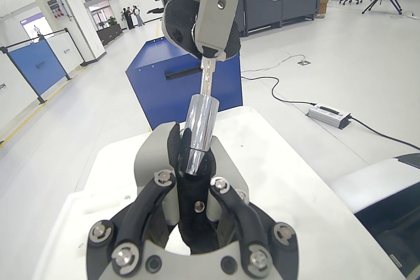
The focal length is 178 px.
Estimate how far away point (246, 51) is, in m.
3.12
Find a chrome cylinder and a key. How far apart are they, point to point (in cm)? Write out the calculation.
Chrome cylinder: pixel (200, 130), depth ≈ 10.7 cm
Key: pixel (207, 77), depth ≈ 12.3 cm
Difference in the image plane ≈ 3.8 cm
Depth difference = 12.3 - 10.7 = 1.6 cm
Distance = √(difference in the image plane² + depth difference²) = √(3.8² + 1.6²) = 4.1 cm
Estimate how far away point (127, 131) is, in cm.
191.0
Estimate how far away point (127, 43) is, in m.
5.95
